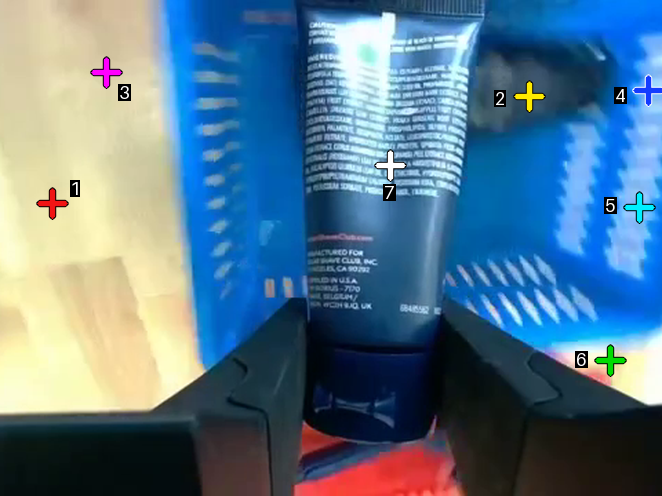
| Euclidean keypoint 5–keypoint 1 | 8.2 inches. |
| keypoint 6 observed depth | 9.0 inches. |
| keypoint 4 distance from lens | 5.7 inches. |
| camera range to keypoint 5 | 6.0 inches. |
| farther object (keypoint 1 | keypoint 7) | Keypoint 1. |
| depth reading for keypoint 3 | 6.0 inches. |
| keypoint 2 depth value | 6.2 inches. |
